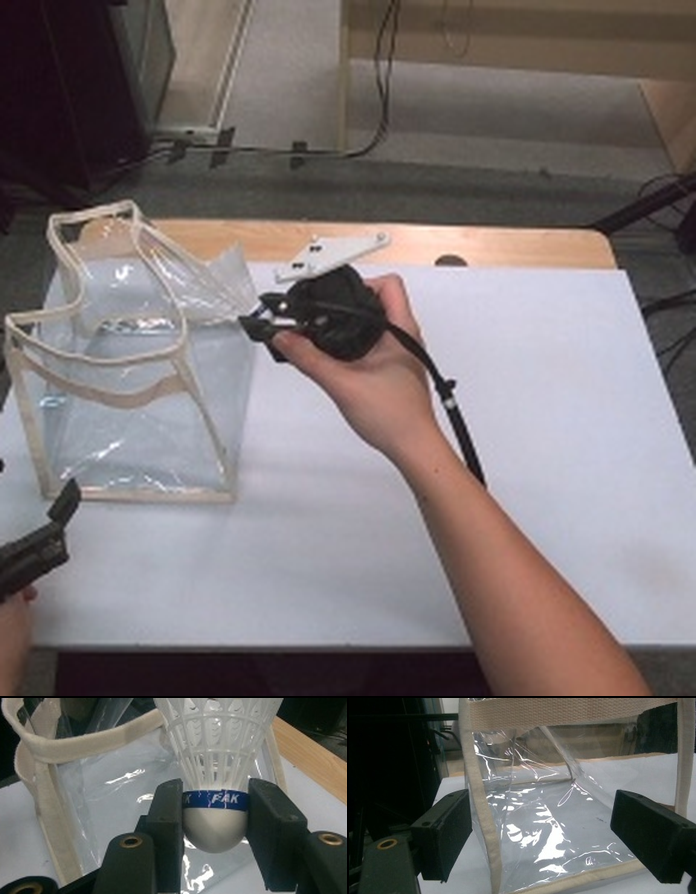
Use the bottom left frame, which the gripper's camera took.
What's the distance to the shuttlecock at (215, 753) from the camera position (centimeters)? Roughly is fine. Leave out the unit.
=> 10
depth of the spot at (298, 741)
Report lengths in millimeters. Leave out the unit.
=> 455
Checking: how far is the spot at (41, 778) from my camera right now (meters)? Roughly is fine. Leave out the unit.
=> 0.12
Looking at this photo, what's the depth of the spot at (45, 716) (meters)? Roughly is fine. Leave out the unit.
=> 0.24
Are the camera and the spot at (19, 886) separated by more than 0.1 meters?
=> no
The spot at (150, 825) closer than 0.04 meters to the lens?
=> no
